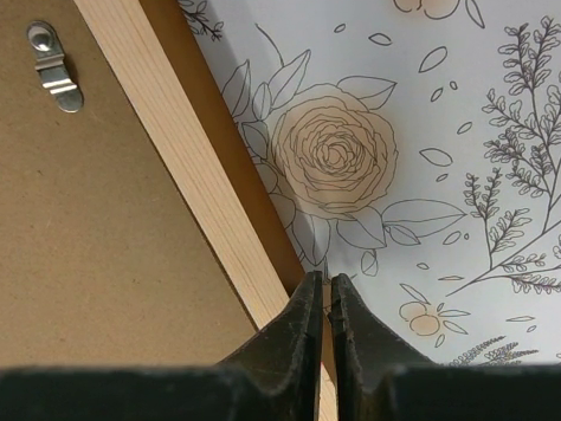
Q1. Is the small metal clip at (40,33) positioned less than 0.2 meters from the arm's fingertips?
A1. yes

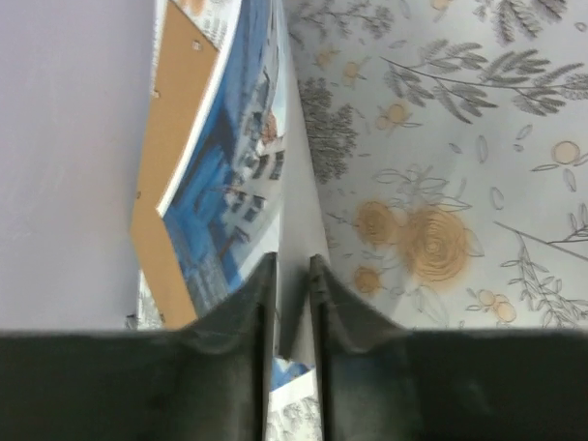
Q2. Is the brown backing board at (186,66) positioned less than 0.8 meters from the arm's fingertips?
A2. yes

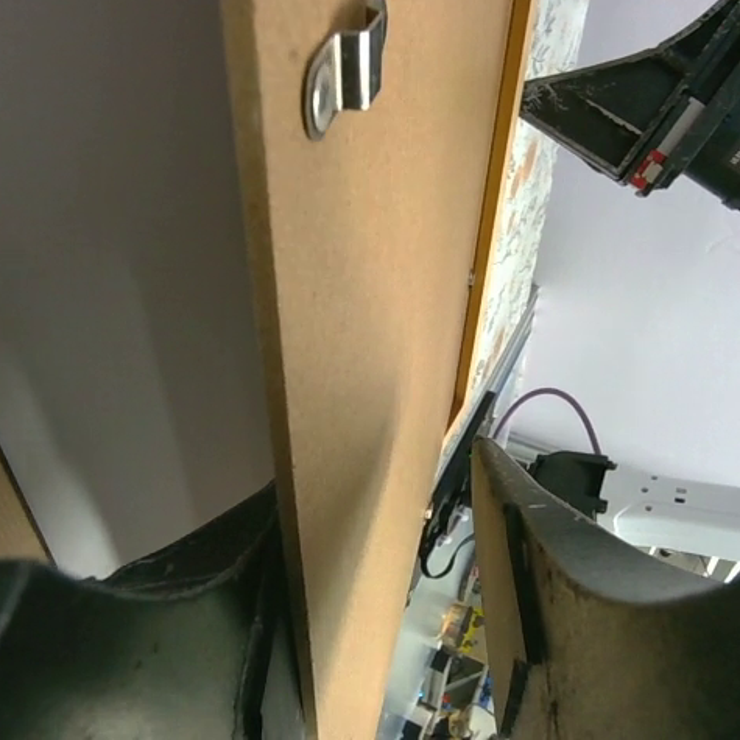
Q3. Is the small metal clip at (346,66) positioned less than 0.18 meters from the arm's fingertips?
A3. yes

